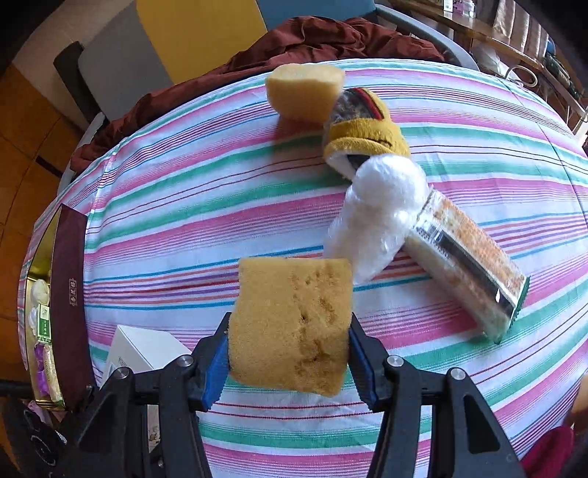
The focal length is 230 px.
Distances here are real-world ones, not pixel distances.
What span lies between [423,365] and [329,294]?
8.0 centimetres

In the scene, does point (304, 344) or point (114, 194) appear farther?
point (114, 194)

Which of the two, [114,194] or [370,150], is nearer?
[370,150]

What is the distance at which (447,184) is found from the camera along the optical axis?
13.9cm

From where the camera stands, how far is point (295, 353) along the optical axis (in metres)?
0.095

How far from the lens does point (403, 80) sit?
180mm

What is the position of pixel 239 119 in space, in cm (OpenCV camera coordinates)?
(-5.4, -14.9, 20.9)

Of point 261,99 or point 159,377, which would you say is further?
point 261,99

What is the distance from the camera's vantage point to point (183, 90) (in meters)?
0.255

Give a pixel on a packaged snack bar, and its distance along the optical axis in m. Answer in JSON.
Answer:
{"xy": [467, 257], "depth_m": 0.104}

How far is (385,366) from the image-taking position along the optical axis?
73 millimetres

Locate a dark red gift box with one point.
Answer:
[68,302]

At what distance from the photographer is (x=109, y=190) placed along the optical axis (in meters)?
0.242

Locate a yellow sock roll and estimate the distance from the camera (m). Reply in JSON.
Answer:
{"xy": [366, 131], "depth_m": 0.121}

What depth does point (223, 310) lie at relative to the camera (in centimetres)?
14.9

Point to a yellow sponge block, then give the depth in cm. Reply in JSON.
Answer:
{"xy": [290, 324], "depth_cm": 9.9}

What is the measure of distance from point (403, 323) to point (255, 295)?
89 millimetres

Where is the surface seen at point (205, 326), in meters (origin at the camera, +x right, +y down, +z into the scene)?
(-0.060, 0.050, 0.148)

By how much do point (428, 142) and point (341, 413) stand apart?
0.219 meters

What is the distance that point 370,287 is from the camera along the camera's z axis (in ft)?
0.434

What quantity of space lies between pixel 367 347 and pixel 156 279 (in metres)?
0.171
